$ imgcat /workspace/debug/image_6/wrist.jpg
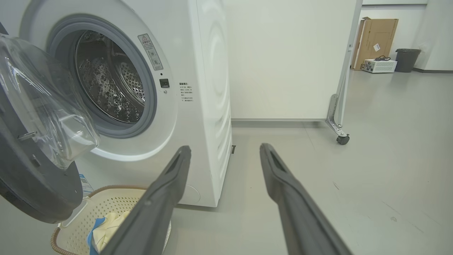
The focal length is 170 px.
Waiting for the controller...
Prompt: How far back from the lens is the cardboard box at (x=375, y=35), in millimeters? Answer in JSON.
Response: {"answer_mm": 2283}

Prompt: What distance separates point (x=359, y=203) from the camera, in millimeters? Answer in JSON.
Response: {"answer_mm": 623}

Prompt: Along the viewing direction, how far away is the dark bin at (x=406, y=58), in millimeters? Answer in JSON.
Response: {"answer_mm": 2310}

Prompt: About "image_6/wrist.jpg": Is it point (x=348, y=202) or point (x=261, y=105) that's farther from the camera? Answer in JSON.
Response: {"answer": "point (x=261, y=105)"}

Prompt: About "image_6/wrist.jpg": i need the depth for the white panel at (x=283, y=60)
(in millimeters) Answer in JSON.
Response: {"answer_mm": 954}

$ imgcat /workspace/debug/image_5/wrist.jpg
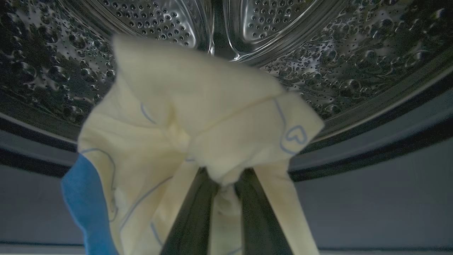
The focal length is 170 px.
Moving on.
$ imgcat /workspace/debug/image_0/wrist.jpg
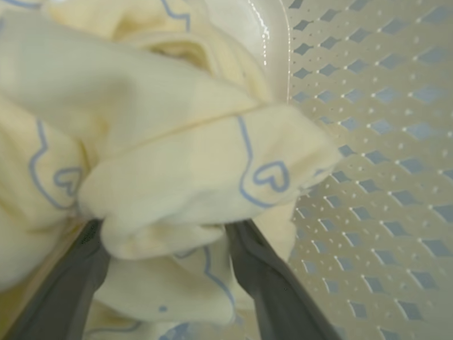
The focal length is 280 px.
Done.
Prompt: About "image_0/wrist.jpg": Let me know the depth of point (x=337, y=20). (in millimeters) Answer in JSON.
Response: {"answer_mm": 181}

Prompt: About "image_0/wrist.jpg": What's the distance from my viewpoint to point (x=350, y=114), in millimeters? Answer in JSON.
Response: {"answer_mm": 202}

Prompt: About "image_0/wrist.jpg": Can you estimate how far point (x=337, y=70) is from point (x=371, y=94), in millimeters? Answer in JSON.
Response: {"answer_mm": 30}

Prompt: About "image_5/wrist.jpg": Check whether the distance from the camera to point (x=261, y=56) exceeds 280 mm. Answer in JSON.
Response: {"answer": true}

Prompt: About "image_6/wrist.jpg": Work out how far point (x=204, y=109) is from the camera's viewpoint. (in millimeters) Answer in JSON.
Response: {"answer_mm": 447}

